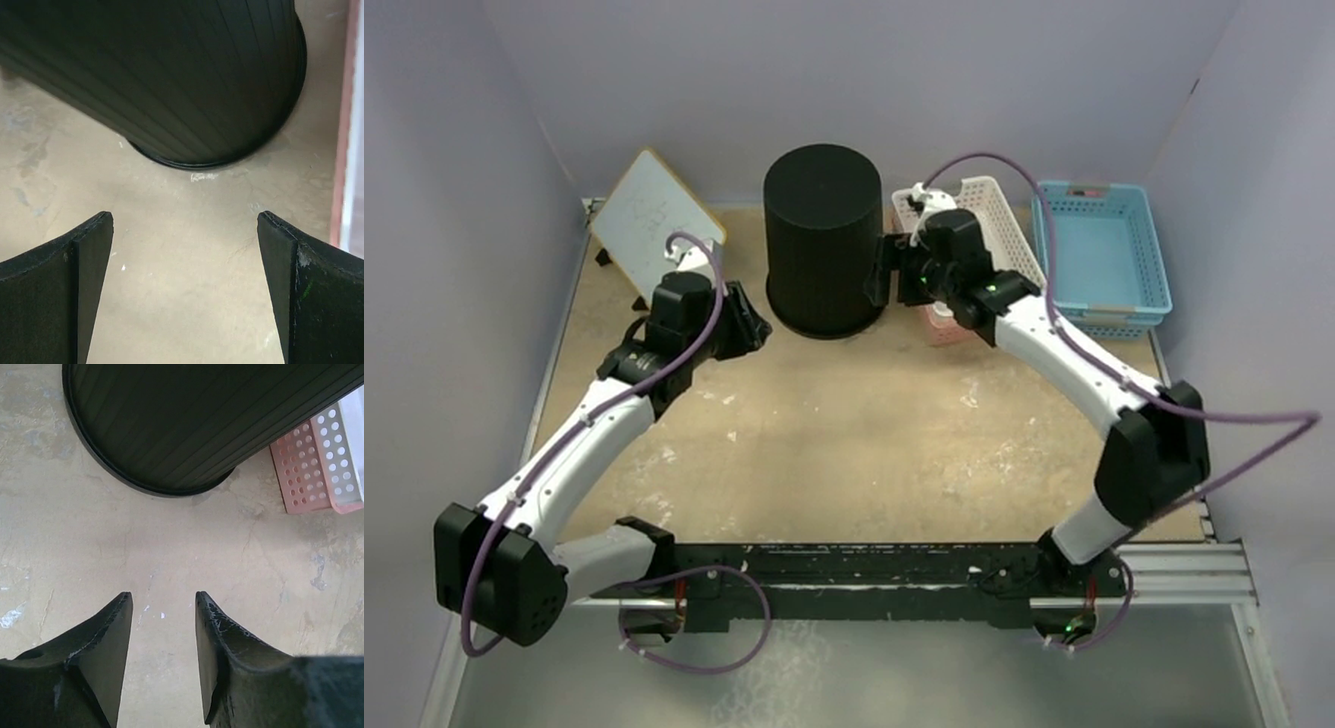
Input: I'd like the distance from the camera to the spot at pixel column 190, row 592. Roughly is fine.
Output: approx. 14 inches
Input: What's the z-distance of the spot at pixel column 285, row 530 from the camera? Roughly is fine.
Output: approx. 17 inches
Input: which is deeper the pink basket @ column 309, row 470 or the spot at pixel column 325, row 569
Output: the spot at pixel column 325, row 569
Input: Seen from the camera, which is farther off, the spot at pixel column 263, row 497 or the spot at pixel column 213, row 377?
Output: the spot at pixel column 263, row 497
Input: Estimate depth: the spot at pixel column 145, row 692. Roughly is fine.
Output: approx. 13 inches
